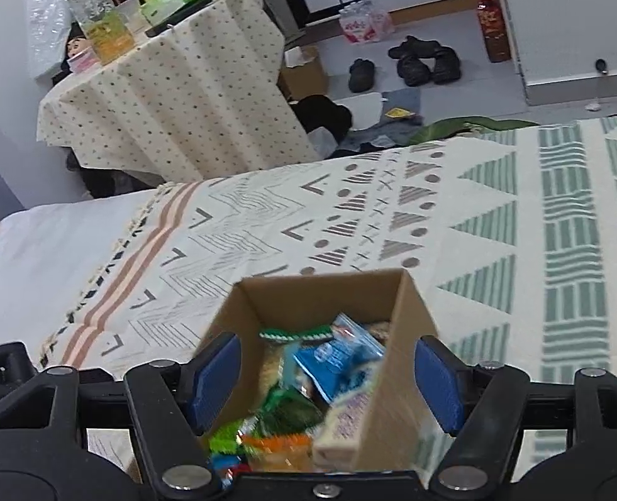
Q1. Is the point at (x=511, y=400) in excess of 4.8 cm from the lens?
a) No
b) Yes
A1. b)

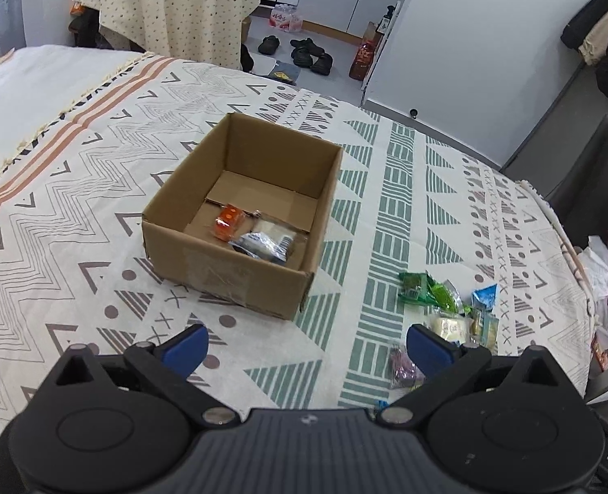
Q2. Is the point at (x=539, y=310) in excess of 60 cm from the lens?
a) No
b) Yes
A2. a)

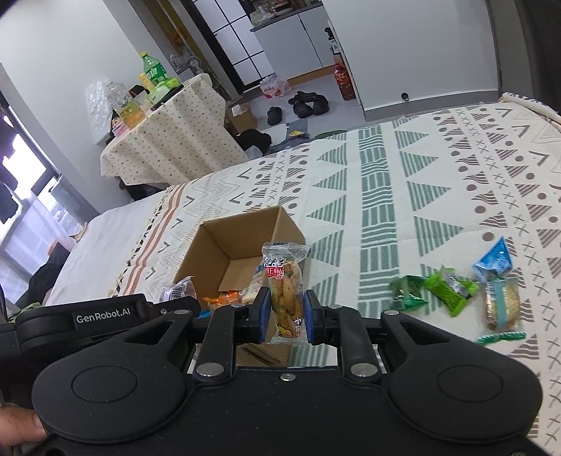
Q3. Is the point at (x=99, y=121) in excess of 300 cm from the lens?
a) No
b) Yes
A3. a)

